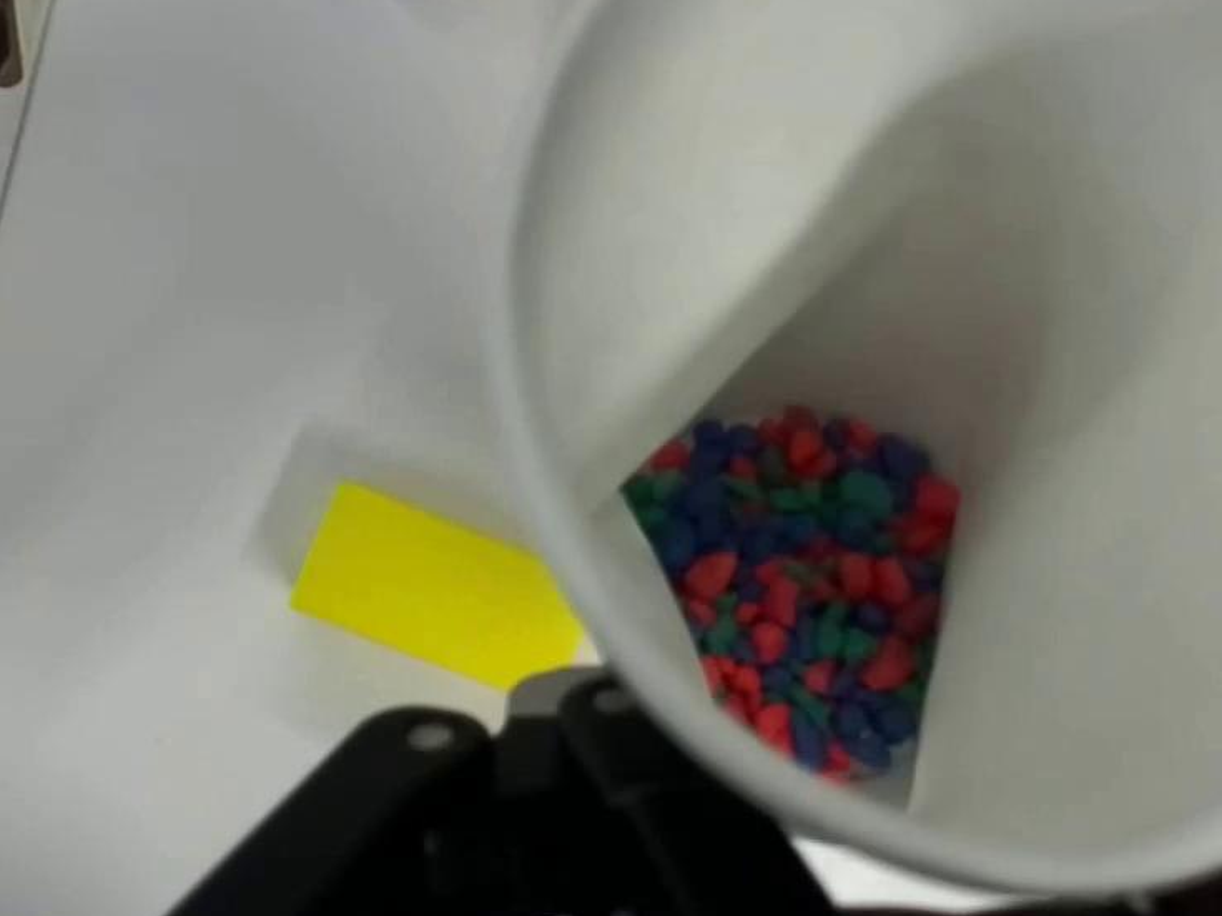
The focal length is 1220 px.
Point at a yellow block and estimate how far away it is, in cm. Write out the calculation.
Location: (409, 582)
Endpoints: (315, 542), (577, 647)
Size in pixels = √((577 − 315)² + (647 − 542)²) = 282 px
Physical size ≈ 5.8 cm
Distance from the camera = focal length × physical size ÷ size in pixels = 1220 × 5.8 ÷ 282 = 25.1 cm
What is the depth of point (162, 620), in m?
0.27
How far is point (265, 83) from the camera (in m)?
0.27
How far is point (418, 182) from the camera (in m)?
0.28
